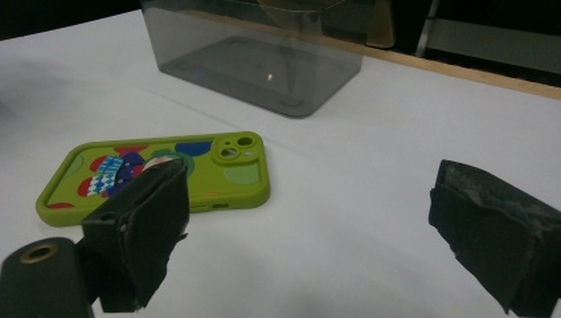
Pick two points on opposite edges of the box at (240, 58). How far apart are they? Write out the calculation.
Actual size ≈ 25.0 cm
Edges: (156, 58), (361, 58)
Apparent size = 361 − 156 = 205 px
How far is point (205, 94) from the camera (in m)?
0.322
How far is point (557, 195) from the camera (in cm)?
20.9
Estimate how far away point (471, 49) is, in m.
1.419
